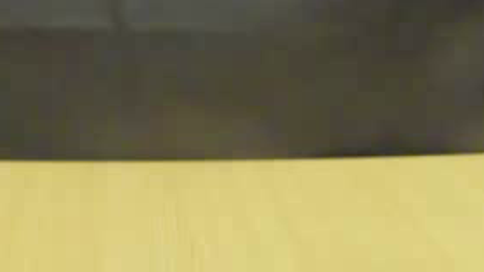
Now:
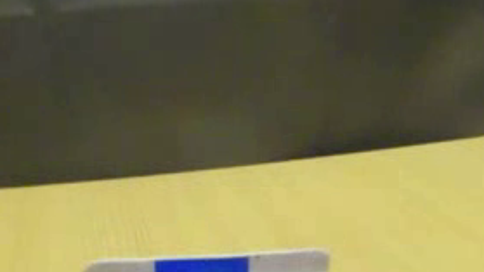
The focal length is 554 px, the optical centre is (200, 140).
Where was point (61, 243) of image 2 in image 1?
[119, 214]
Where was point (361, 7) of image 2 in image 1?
[381, 41]
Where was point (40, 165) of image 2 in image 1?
[105, 147]
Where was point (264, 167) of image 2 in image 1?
[283, 164]
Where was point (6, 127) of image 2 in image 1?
[81, 115]
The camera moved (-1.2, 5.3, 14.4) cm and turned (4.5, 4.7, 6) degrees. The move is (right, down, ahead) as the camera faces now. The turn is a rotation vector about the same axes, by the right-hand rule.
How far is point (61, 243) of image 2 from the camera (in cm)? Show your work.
Same point in image 1: (119, 214)
Lens distortion: too large to triangulate
Depth ≈ 42.6 cm
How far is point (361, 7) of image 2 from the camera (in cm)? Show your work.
Same point in image 1: (381, 41)
Lens distortion: too large to triangulate
Depth ≈ 58.3 cm
